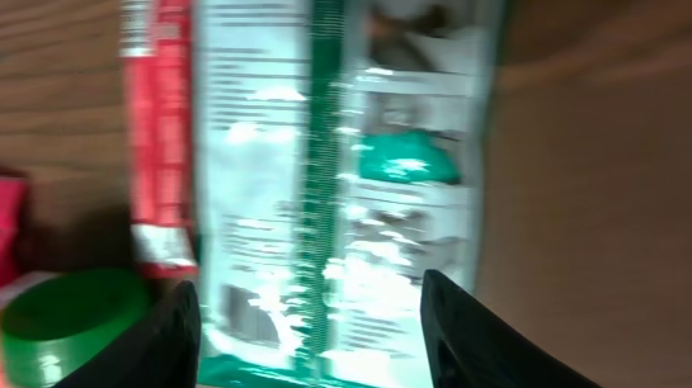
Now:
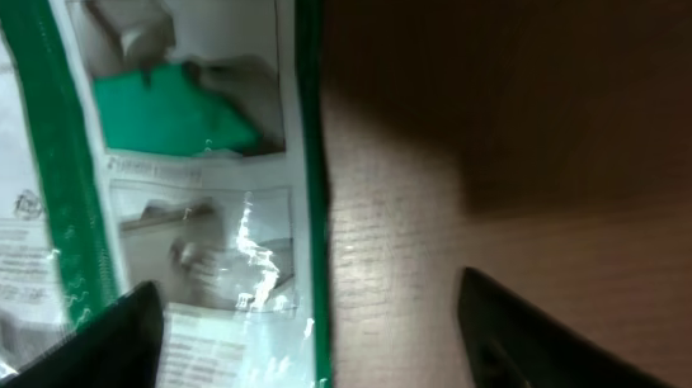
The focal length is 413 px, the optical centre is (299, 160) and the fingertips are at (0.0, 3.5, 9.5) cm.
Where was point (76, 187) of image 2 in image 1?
[329, 199]
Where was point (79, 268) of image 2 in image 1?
[310, 255]
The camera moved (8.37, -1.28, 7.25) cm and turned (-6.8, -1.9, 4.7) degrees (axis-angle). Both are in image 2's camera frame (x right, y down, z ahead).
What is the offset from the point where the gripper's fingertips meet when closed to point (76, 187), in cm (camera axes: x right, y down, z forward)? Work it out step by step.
Same point in image 1: (329, 199)
Lens distortion: small
Corrected for the turn = (329, 199) rotated by (6.8, 1.9, -4.7) degrees = (344, 147)
Shift in x = 344 - 76 = 268 px
Pixels from centre = 344 - 299 = 45 px
Depth = (focal length * move right - pixels from centre * move ahead) / shift = (413 * 8.37 - 45 * 7.25) / 268 = (3456.81 - 326.25) / 268 = 3130.56 / 268 = 11.7 cm
Right of the camera = (x - centre x) * depth / focal length = (76 - 299) * 11.7 / 413 = -6.3 cm
Down from the camera = (y - centre y) * depth / focal length = (187 - 160) * 11.7 / 413 = 0.8 cm
From the fingertips = (right, down, depth) - fingertips = (-6.3, 0.8, 11.7) - (0.0, 3.5, 9.5) = (-6.3, -2.7, 2.2) cm
Would the fingertips close on that exact spot? no
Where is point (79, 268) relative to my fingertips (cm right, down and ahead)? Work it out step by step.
Same point in image 1: (310, 255)
Lens distortion: small
Corrected for the turn = (310, 255) rotated by (6.8, 1.9, -4.7) degrees = (329, 203)
Shift in x = 329 - 79 = 250 px
Pixels from centre = 329 - 299 = 30 px
Depth = (focal length * move right - pixels from centre * move ahead) / shift = (413 * 8.37 - 30 * 7.25) / 250 = (3456.81 - 217.5) / 250 = 3239.31 / 250 = 13.0 cm
Right of the camera = (x - centre x) * depth / focal length = (79 - 299) * 13.0 / 413 = -6.9 cm
Down from the camera = (y - centre y) * depth / focal length = (268 - 160) * 13.0 / 413 = 3.4 cm
From the fingertips = (right, down, depth) - fingertips = (-6.9, 3.4, 13.0) - (0.0, 3.5, 9.5) = (-6.9, -0.1, 3.5) cm
Would the fingertips close on that exact spot? no
